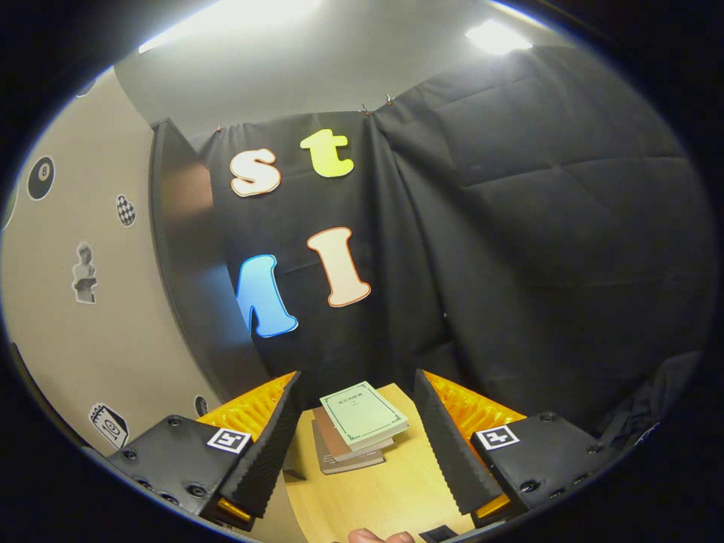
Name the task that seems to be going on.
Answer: Possibly picking up or stacking books.
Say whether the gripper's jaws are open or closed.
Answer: The gripper's jaws are open, with a gap between them.
Work out how far the dark cabinet panel at (189, 264) is from the camera's viewpoint. Answer in cm. Format: JSON
Answer: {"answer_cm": 31.8}
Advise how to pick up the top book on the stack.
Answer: Grip it by its edges, keeping it level.
